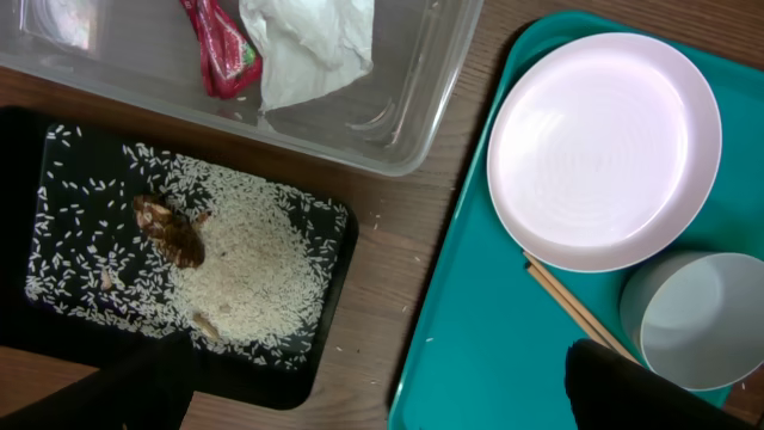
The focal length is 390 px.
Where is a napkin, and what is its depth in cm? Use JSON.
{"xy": [308, 48], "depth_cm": 27.0}
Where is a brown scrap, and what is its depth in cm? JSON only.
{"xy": [172, 233], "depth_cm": 30.4}
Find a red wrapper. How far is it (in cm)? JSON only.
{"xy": [220, 54], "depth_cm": 27.3}
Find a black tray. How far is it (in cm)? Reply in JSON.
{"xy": [48, 323], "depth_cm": 33.5}
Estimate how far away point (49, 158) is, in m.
0.310
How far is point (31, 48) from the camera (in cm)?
28.8
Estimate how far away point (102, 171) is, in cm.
31.3
